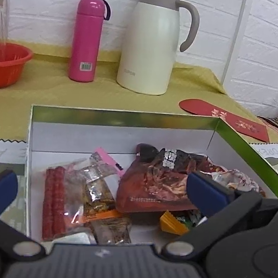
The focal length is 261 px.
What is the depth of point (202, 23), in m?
0.702
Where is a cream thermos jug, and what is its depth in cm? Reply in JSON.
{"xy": [152, 39], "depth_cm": 57.4}
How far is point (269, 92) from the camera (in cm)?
88.1
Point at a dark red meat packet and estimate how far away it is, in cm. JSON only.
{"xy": [152, 185], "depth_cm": 25.4}
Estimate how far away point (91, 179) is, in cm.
24.9
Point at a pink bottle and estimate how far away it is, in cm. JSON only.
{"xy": [87, 38], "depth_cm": 57.9}
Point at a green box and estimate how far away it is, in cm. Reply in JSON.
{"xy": [249, 150], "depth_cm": 31.1}
